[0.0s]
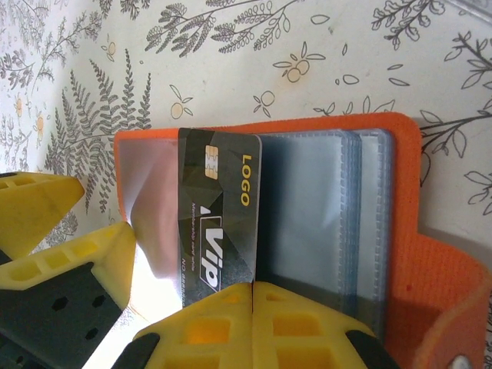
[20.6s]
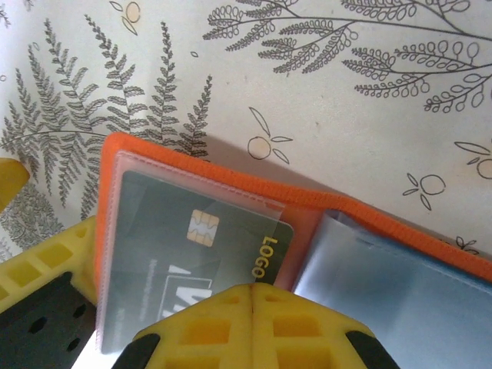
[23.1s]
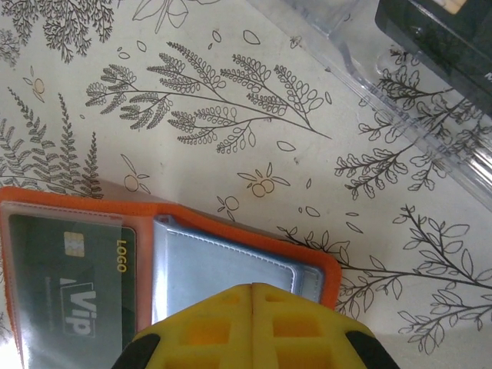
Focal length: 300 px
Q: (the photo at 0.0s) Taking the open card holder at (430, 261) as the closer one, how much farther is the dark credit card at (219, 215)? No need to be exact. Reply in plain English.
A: The additional distance from the camera to the dark credit card at (219, 215), beyond the open card holder at (430, 261), is 1 inch.
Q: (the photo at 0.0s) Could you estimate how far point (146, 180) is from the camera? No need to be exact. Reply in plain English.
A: Point (146, 180) appears at a camera distance of 6 inches.
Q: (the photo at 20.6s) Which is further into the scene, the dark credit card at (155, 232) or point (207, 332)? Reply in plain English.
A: Of the dark credit card at (155, 232) and point (207, 332), the one farther from the camera is the dark credit card at (155, 232).
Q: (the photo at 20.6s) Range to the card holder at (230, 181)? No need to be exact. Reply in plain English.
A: The distance from the camera to the card holder at (230, 181) is 4 inches.
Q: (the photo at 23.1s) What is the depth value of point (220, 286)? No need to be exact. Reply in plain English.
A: The photo places point (220, 286) at a depth of 4 inches.
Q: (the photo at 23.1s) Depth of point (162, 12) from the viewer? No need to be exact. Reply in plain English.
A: Point (162, 12) sits 4 inches from the camera.
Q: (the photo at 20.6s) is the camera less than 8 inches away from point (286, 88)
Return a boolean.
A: True
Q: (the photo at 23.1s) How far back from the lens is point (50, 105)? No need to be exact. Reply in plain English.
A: From where the picture was taken, point (50, 105) is about 6 inches away.
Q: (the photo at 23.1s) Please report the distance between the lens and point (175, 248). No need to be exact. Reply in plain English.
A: The z-distance from the camera to point (175, 248) is 5 inches.
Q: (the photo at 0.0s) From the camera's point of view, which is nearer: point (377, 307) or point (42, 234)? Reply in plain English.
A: Between point (377, 307) and point (42, 234), the one more in the foreground is point (377, 307).
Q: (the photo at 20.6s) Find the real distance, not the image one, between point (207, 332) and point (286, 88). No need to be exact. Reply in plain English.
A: Point (207, 332) and point (286, 88) are 3 inches apart.
